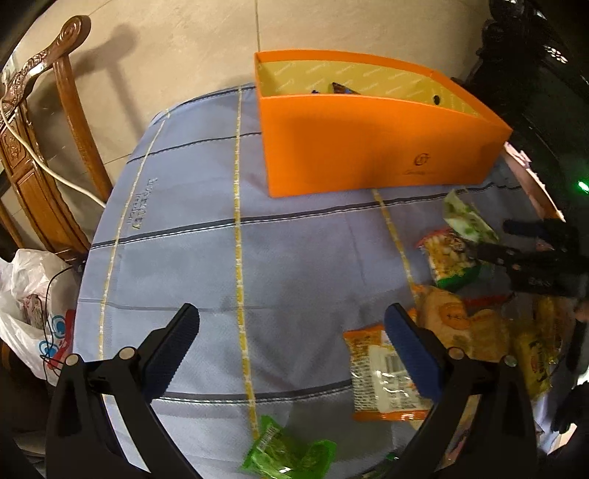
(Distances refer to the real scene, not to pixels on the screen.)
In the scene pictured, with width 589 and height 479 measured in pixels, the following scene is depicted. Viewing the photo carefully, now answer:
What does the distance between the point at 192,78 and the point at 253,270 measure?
0.396 m

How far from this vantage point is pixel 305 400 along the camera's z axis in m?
0.141

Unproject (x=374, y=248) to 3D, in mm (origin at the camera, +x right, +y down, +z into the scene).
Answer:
(80, 4, 206)

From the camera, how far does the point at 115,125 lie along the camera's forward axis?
1.145 feet

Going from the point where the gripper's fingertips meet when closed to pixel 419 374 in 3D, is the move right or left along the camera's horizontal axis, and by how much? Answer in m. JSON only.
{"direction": "right", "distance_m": 0.050}

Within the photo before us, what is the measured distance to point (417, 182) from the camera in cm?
24.4

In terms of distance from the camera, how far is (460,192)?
0.799 feet

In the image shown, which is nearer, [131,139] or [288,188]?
[288,188]

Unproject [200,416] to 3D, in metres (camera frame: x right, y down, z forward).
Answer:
(-0.073, 0.138, 0.132)

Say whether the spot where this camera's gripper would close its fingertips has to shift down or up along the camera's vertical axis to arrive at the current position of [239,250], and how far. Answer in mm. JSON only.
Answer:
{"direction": "up", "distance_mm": 29}

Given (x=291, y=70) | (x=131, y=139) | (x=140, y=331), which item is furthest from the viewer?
(x=131, y=139)

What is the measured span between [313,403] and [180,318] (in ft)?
0.397

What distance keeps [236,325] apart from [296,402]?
0.261ft

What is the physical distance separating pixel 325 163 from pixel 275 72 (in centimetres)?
22.2

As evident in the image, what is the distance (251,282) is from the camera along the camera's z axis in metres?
0.193

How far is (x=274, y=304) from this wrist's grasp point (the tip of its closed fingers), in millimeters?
56

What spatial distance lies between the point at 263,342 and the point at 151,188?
248 mm

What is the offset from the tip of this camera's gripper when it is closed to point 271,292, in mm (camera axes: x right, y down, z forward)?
(-16, 5, 57)

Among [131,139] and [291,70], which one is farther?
[131,139]

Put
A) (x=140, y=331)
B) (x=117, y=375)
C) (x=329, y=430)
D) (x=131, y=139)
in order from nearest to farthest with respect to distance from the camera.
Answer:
(x=117, y=375) → (x=329, y=430) → (x=140, y=331) → (x=131, y=139)

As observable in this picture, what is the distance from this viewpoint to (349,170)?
22.4cm

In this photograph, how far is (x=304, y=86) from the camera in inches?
12.38

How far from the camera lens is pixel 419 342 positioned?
72 mm

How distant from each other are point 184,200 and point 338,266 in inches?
7.37

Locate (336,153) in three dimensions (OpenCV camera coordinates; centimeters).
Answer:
(4.4, -8.9, 20.5)

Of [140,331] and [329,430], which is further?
[140,331]

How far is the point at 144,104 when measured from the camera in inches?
13.24
